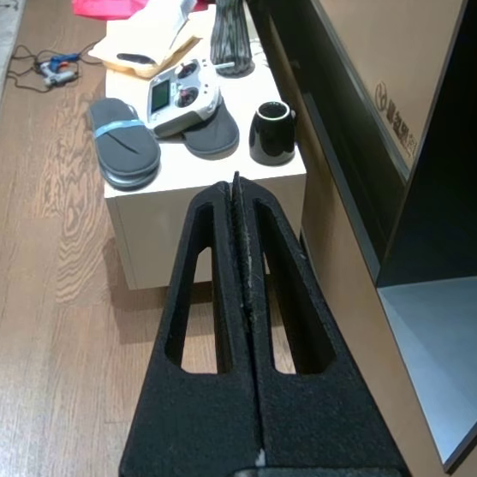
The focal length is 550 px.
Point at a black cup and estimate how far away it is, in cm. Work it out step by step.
Location: (275, 117)
Opposite edges: (272, 101), (272, 164)
Apparent size = 164 - 101 = 63 px
Real size ~ 11.8 cm
Depth = focal length * real size / apparent size = 550 * 11.8 / 63 = 103.0 cm
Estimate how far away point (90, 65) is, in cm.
208.1
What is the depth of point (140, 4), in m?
1.488
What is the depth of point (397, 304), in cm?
84.5
